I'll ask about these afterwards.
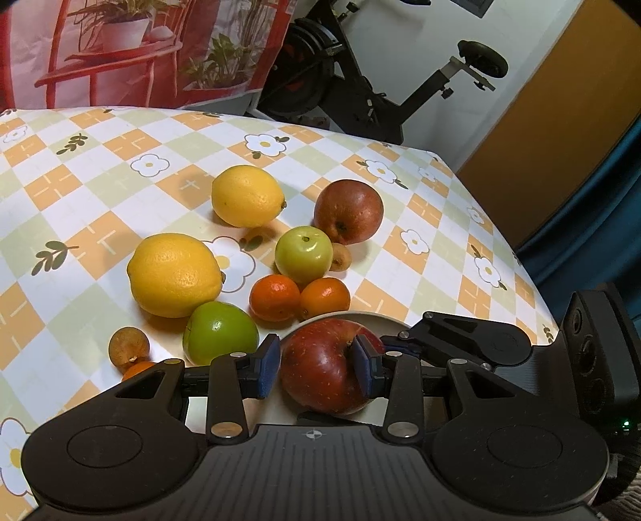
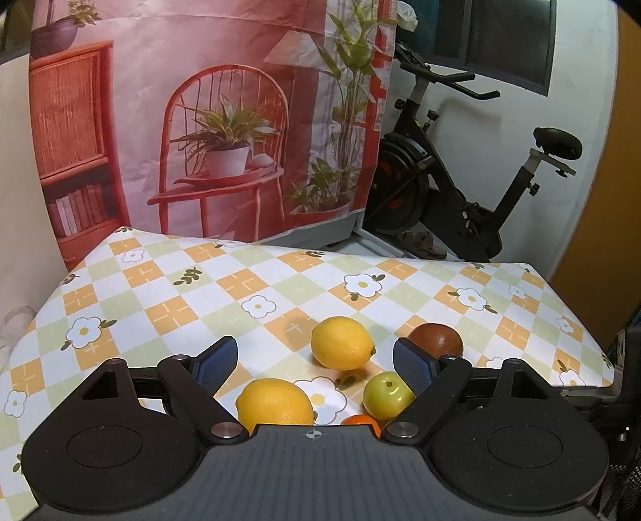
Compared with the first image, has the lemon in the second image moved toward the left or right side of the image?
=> right
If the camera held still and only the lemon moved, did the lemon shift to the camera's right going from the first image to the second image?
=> yes
